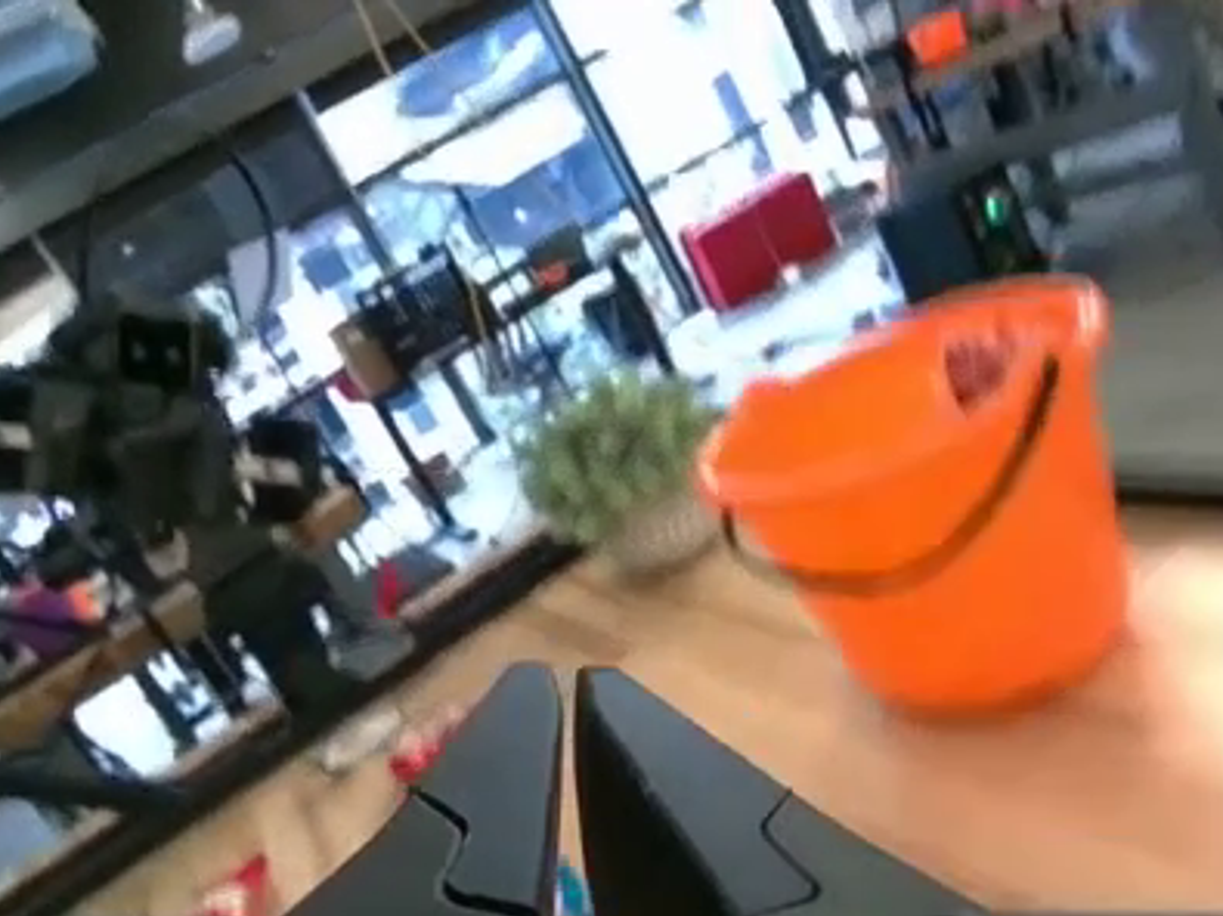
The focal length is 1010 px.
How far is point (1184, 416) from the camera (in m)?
2.293
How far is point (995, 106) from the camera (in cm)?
347.2
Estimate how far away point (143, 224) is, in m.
4.611
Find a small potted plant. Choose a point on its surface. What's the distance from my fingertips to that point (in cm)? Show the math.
Where the fingertips would meet: at (589, 723), depth ≈ 10.9 cm
Small potted plant: at (608, 450), depth ≈ 68.0 cm
Ahead = object depth - fingertip depth = 68.0 - 10.9 = 57.1 cm
Right of the fingertips ≈ 6.8 cm
Down from the fingertips ≈ -8.7 cm
Straight-line distance = √(ahead² + right² + down²) = √(57.1² + 6.8² + (-8.7)²) = 58.2 cm
